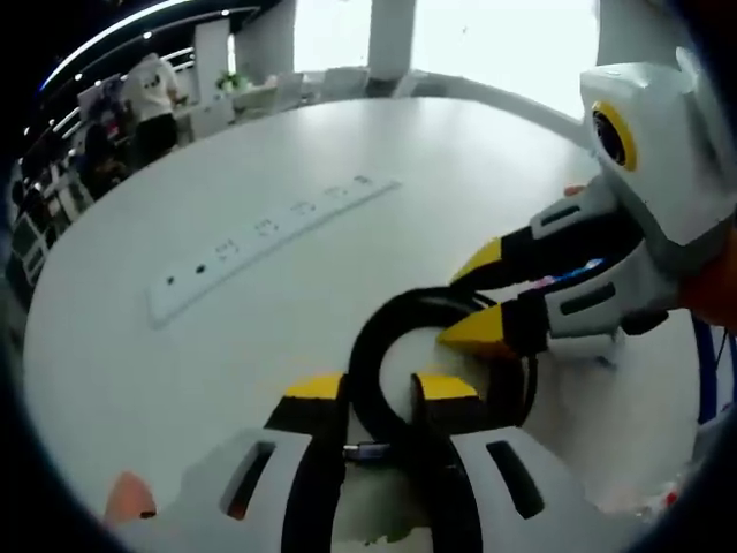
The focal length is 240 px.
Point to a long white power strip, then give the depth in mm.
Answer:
(272,236), 200 mm

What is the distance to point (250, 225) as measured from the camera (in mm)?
210

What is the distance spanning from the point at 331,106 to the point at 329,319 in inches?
30.66

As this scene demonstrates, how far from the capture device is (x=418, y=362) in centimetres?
13.3

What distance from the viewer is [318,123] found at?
1.576ft

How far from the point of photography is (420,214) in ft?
0.768

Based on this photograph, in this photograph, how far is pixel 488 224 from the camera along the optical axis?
233 mm

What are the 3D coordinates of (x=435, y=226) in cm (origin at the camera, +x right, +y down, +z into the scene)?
(5.4, -4.1, 22.2)

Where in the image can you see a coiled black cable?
[392, 334]

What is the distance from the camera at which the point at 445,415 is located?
7.1 cm

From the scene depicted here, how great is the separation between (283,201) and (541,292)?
243 millimetres

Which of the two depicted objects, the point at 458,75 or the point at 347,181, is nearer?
the point at 347,181

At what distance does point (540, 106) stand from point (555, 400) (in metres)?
2.215

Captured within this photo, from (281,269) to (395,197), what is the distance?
14.3 cm

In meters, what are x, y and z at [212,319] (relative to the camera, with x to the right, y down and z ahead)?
(-0.115, 0.034, 0.139)

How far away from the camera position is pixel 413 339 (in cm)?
14.3

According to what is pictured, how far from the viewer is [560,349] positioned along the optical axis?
13.6cm

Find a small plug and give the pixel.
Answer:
[369,452]

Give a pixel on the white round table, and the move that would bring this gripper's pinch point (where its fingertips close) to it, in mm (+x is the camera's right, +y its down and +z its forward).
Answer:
(230, 346), offset (-90, -3, 4)

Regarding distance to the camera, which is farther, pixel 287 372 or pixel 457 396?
pixel 287 372
